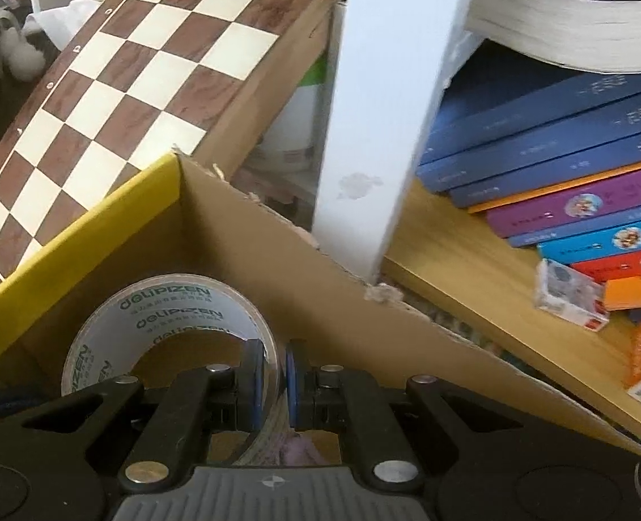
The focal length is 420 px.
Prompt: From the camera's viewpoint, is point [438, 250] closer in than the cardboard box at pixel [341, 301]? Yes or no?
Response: No

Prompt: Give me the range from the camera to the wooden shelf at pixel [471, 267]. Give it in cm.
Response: 25.1 centimetres

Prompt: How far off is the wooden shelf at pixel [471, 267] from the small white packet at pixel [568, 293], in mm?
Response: 67 millimetres

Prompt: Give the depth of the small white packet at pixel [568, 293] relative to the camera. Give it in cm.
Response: 23.1 centimetres

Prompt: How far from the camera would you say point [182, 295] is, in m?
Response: 0.152 metres

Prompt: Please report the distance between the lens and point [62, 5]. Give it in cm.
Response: 34.5 centimetres

